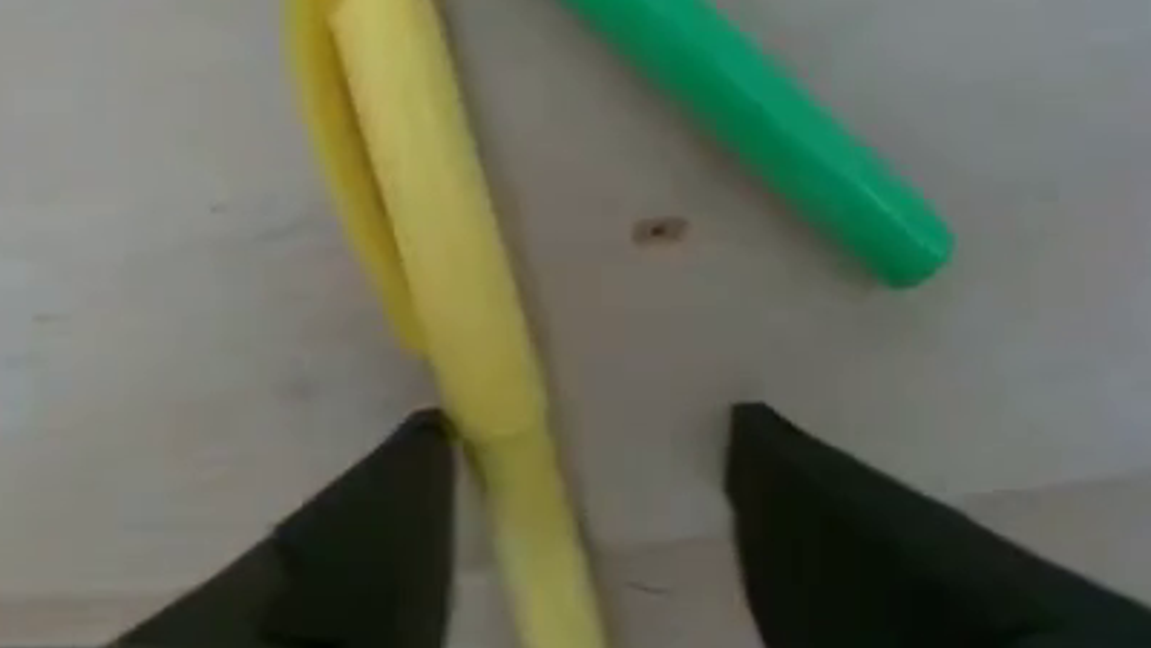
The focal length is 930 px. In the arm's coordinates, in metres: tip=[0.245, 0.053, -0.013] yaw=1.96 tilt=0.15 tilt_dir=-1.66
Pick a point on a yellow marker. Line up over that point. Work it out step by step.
Yellow marker: pixel (433, 191)
Spot straight below the gripper: (581, 433)
Offset right in the image ≈ -0.016 m
Offset up in the image ≈ 0.030 m
Image right, in the arm's axes = (cos(yaw), sin(yaw)) = (cos(1.96), sin(1.96)) = (-0.379, 0.925)
Image up, in the arm's axes = (-sin(yaw), cos(yaw)) = (-0.925, -0.379)
Move = offset right · image right + offset up · image up = -0.016 · (-0.379, 0.925) + 0.030 · (-0.925, -0.379) = (-0.022, -0.026) m
Target = tip + move = (0.245, 0.053) + (-0.022, -0.026) = (0.223, 0.027) m
Length of the move = √((-0.022)² + (-0.026)²) = 0.034 m
Lined up to begin with (within 0.02 m)? 0.034 ≥ 0.02, so no
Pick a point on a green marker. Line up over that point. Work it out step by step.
Green marker: pixel (620, 4)
Spot straight below the gripper: (581, 433)
Offset right in the image ≈ 0.003 m
Offset up in the image ≈ 0.050 m
Image right, in the arm's axes = (cos(yaw), sin(yaw)) = (cos(1.96), sin(1.96)) = (-0.379, 0.925)
Image up, in the arm's axes = (-sin(yaw), cos(yaw)) = (-0.925, -0.379)
Move = offset right · image right + offset up · image up = 0.003 · (-0.379, 0.925) + 0.050 · (-0.925, -0.379) = (-0.047, -0.016) m
Target = tip + move = (0.245, 0.053) + (-0.047, -0.016) = (0.198, 0.037) m
Length of the move = √((-0.047)² + (-0.016)²) = 0.050 m
Lined up to begin with (within 0.02 m)? 0.050 ≥ 0.02, so no
